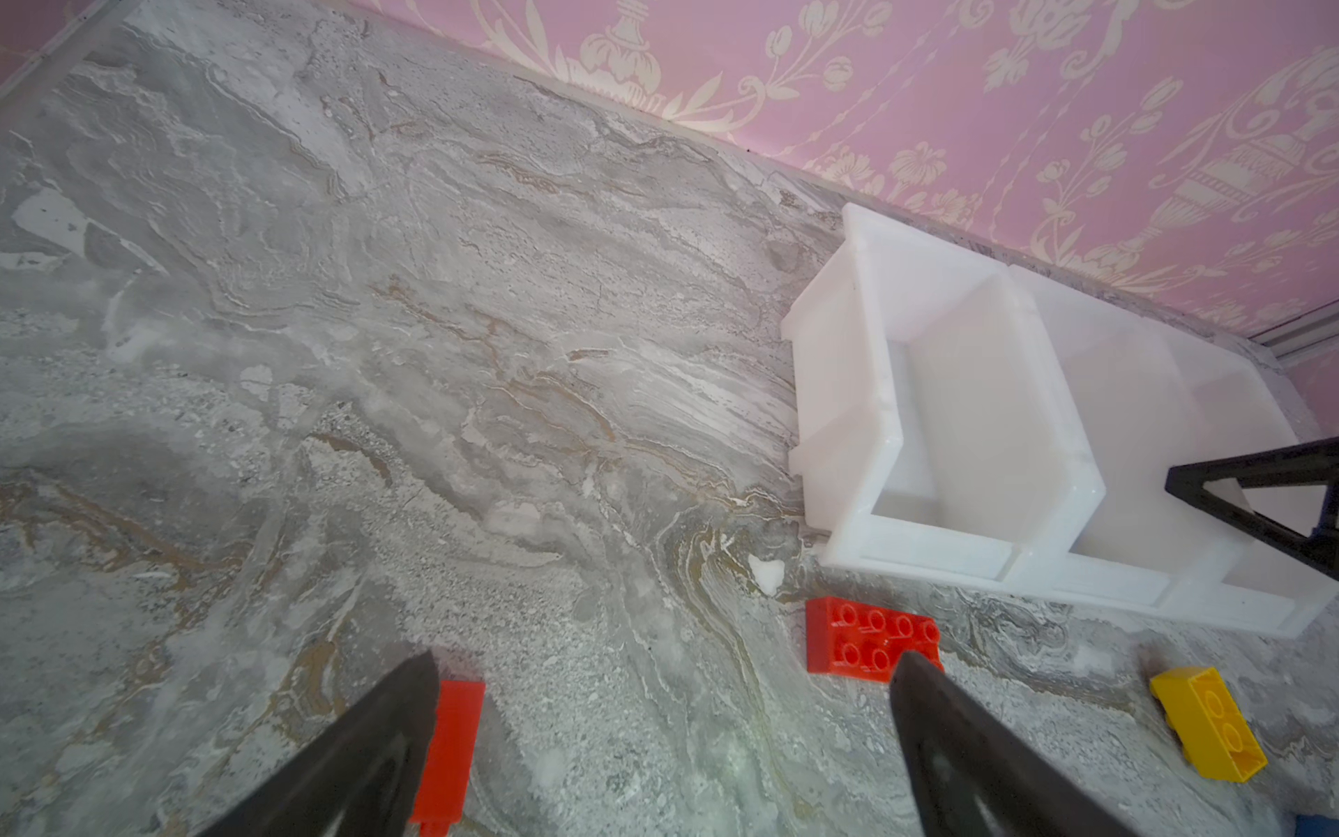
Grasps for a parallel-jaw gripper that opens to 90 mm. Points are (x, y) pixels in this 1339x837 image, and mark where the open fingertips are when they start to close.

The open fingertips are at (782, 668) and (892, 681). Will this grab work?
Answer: Yes

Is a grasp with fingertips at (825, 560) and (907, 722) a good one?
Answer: No

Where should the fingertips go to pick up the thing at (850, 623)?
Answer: [[797, 624], [926, 650]]

